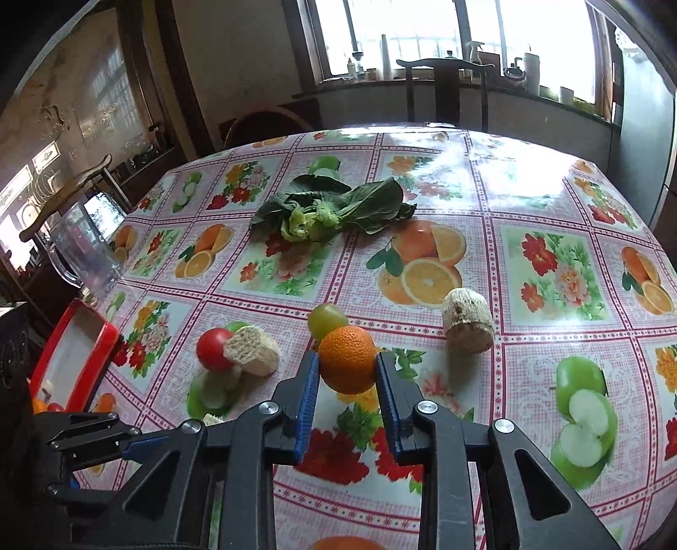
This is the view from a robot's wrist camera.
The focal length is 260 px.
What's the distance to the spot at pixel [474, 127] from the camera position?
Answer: 0.966 metres
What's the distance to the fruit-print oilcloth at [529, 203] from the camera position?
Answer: 0.209 metres
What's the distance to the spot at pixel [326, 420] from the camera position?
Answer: 0.141 metres
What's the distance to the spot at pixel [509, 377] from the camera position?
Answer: 0.133 metres
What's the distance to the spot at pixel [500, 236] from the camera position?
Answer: 0.197 metres
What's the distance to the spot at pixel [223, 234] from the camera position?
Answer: 0.290 metres
